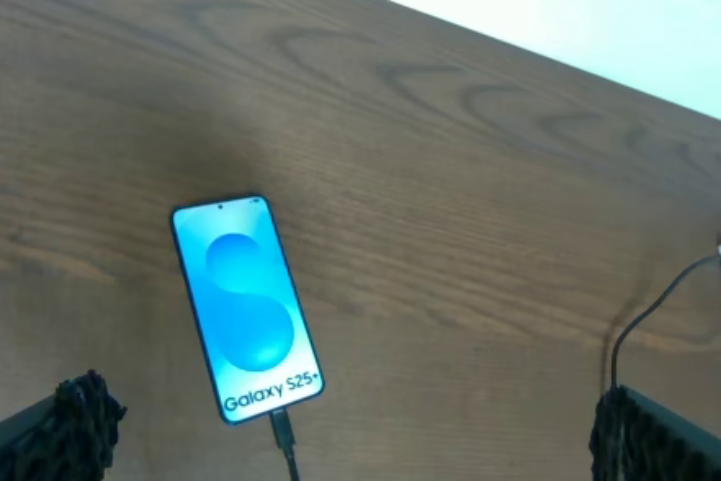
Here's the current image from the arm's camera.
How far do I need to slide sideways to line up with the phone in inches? Left 2.6 inches
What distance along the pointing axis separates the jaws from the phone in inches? ~8.8 inches
